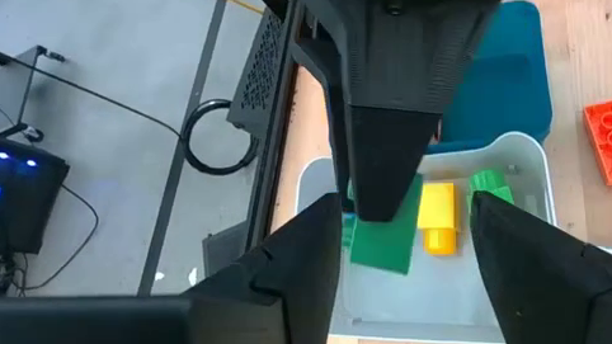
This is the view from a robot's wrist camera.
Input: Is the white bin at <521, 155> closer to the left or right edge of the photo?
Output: right
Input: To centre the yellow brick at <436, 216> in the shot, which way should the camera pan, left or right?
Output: right
